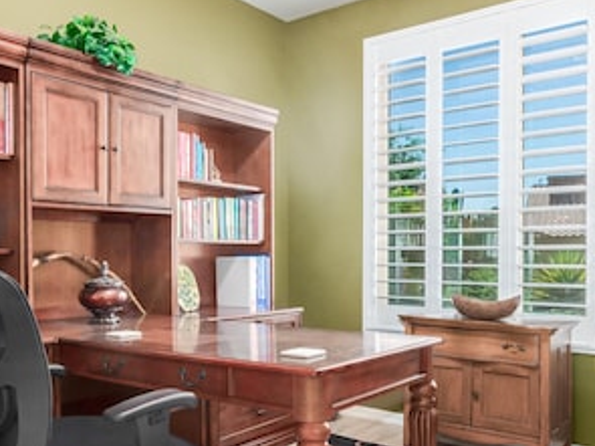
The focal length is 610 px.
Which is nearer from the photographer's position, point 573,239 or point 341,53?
point 573,239

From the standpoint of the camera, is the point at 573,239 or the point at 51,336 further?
the point at 573,239

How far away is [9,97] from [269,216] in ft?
5.78

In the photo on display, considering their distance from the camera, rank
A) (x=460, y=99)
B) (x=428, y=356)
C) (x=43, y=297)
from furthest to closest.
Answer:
(x=460, y=99), (x=43, y=297), (x=428, y=356)

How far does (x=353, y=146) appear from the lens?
4.50m

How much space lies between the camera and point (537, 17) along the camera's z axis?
369 cm

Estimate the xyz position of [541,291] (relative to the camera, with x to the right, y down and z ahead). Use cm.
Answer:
(146, 42, 358)

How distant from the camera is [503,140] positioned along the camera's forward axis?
3736 millimetres

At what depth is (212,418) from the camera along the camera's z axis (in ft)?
10.5

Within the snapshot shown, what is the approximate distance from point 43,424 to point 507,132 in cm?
309

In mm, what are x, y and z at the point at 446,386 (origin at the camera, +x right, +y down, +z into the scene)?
(852, 936, 3387)

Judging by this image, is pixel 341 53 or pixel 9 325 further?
pixel 341 53

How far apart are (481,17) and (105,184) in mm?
2546

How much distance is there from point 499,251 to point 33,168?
2.67 meters

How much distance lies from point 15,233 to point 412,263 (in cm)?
253

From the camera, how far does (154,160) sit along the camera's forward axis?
3275 mm

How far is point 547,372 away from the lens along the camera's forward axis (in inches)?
119

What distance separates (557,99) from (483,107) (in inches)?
17.3

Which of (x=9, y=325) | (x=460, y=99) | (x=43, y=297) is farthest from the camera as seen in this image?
(x=460, y=99)

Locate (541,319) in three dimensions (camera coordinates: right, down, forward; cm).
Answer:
(136, 54, 332)

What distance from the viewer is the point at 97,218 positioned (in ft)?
11.2

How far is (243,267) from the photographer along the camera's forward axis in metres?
3.82

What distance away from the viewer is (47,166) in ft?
9.08
